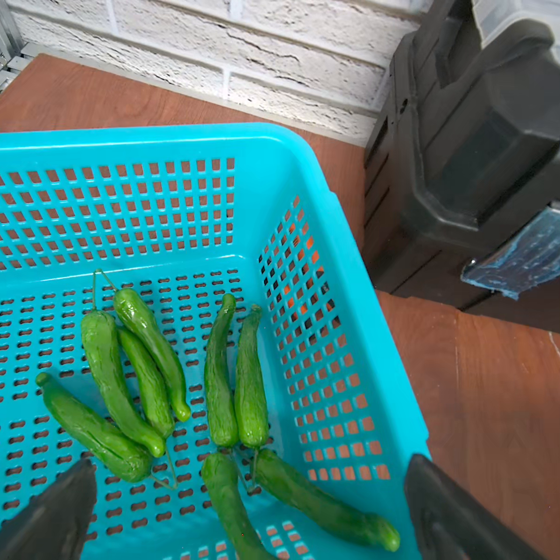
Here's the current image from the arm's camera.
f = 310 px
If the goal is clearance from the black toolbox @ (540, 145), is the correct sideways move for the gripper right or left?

left

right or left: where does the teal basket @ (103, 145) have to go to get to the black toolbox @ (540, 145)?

right

